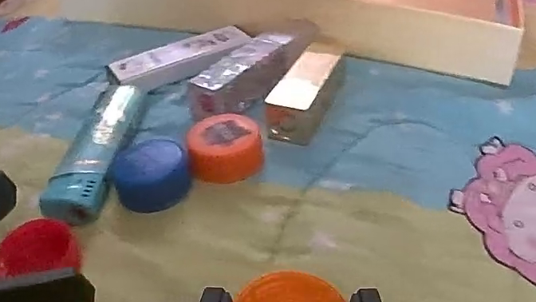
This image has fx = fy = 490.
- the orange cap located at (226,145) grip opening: 3cm
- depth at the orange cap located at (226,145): 18cm
